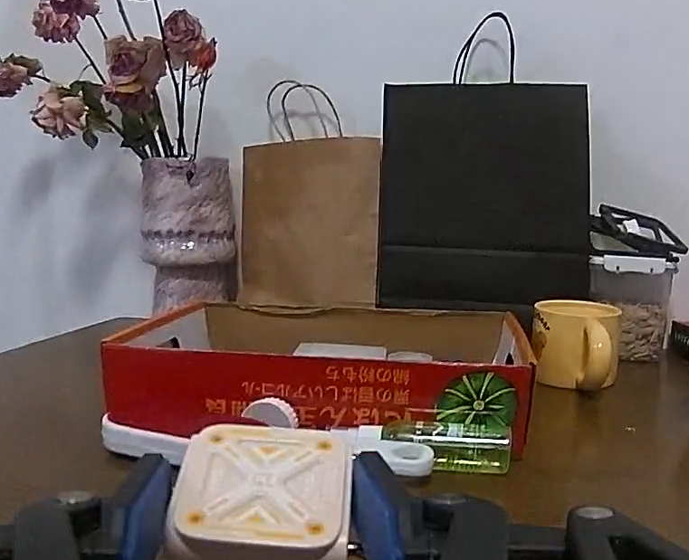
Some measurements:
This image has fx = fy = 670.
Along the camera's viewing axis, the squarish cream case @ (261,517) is 11.7 cm out.
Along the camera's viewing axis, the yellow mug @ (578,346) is 64.2 cm out.
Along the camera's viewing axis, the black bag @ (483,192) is 78.7 cm out.
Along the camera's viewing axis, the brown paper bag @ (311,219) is 89.6 cm out.
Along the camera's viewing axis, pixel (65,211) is 108.0 cm out.
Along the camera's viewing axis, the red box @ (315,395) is 48.3 cm out.
